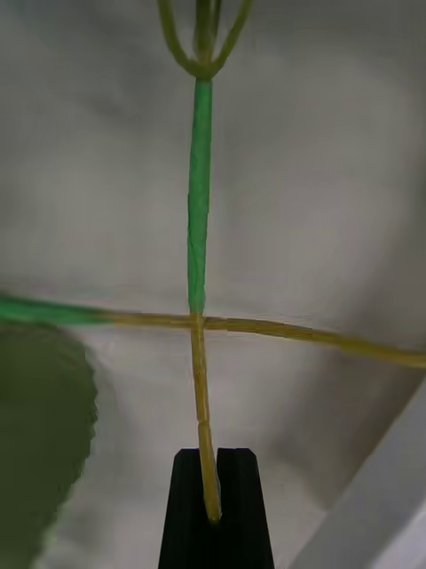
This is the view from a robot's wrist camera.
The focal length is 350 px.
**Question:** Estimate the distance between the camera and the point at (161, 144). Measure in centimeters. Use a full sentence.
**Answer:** The camera's distance to the point at (161, 144) comes out to 9.6 cm.

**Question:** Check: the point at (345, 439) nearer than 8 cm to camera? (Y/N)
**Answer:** N

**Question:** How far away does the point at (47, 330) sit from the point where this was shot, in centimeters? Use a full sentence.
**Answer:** Looking through the camera, the point at (47, 330) is about 11.8 cm away.

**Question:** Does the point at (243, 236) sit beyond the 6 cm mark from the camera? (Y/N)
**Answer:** Y

